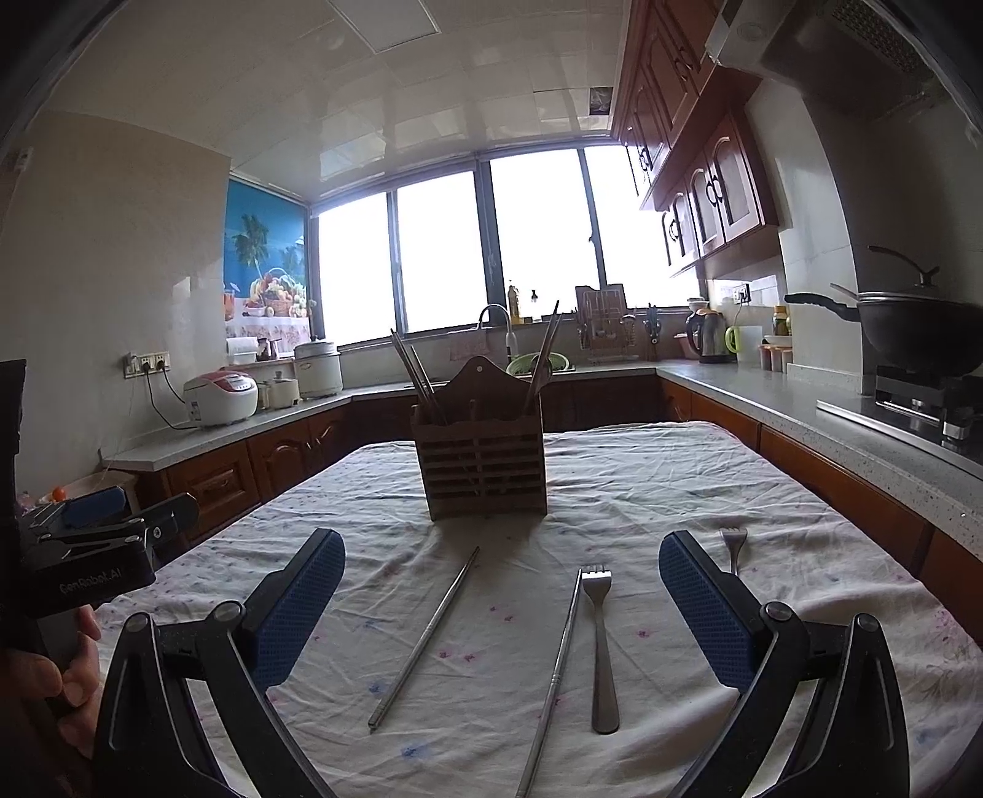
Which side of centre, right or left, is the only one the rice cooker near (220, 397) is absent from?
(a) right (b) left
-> (a)
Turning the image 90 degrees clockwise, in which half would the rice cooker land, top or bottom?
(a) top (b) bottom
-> (a)
